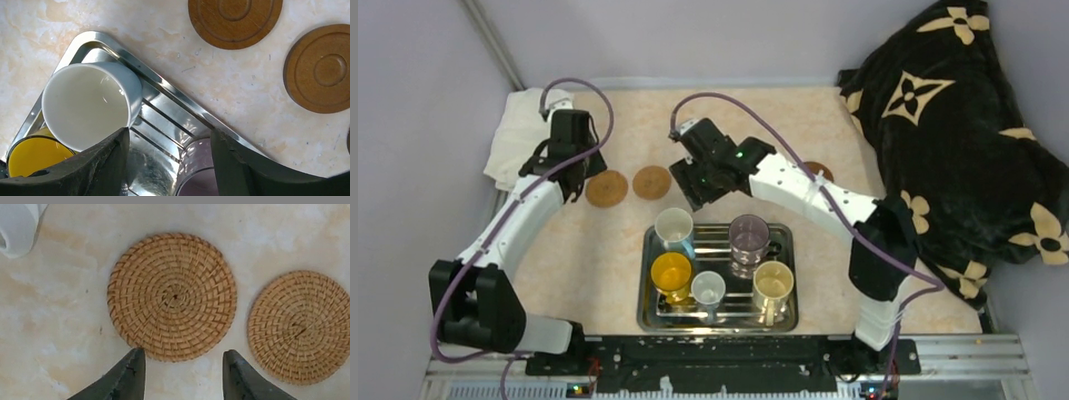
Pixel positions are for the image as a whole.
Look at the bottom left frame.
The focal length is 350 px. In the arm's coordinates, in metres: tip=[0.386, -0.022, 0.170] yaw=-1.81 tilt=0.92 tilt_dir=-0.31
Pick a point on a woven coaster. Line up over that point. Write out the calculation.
Woven coaster: at (171, 296)
Going straight down, the gripper lands at: (169, 344)
Error right in the picture ≈ 0.002 m
Error up in the picture ≈ 0.040 m
Picture right, in the arm's axes = (cos(yaw), sin(yaw)) = (cos(-1.81), sin(-1.81)) = (-0.237, -0.972)
Picture up, in the arm's axes = (-sin(yaw), cos(yaw)) = (0.972, -0.237)
Move = error right · picture right + error up · picture up = 0.002 · (-0.237, -0.972) + 0.040 · (0.972, -0.237) = (0.038, -0.011) m
Goal = tip + move = (0.386, -0.022) + (0.038, -0.011) = (0.424, -0.033) m
Length of the move = √(0.038² + (-0.011)²) = 0.040 m
Already lined up (within 0.02 m)? 0.040 ≥ 0.02, so no
